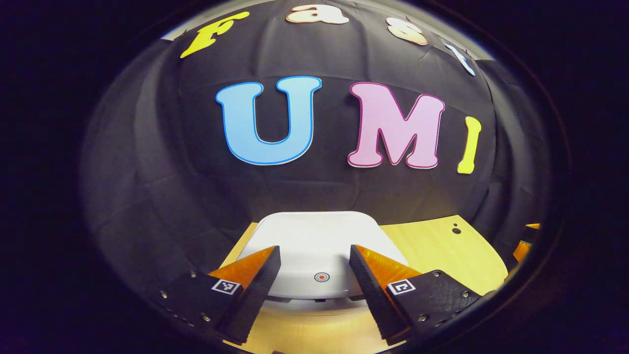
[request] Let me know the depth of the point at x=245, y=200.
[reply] 22.7 inches
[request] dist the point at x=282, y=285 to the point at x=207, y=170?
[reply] 22.7 inches
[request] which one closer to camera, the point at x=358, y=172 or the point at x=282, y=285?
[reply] the point at x=282, y=285
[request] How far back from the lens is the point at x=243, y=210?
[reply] 23.8 inches
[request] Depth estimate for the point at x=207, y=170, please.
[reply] 20.2 inches
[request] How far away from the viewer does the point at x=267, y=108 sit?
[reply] 16.2 inches
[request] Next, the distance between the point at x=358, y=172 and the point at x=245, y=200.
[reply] 17.3 inches
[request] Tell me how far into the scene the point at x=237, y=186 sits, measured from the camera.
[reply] 21.5 inches
